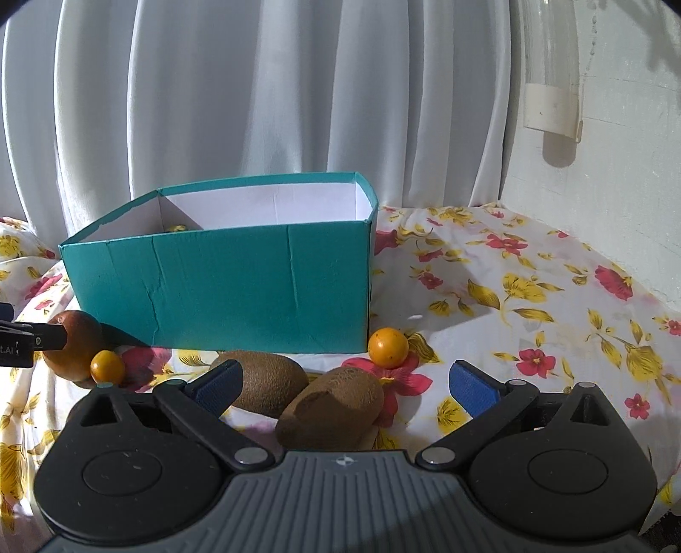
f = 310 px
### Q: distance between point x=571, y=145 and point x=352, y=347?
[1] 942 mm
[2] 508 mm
2

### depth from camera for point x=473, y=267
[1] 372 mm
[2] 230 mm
1

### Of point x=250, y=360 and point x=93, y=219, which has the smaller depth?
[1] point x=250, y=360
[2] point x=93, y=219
1

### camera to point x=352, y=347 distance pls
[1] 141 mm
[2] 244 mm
2

